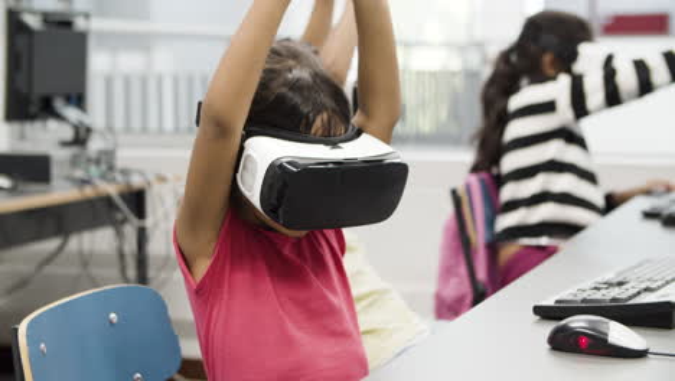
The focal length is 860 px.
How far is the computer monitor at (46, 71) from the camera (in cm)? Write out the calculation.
Opposite edges: (46, 11), (46, 117)
Physical size: about 37.2 cm
Apparent size = 117 - 11 = 106 px
Distance = focal length * physical size / apparent size = 860 * 37.2 / 106 = 301.8 cm
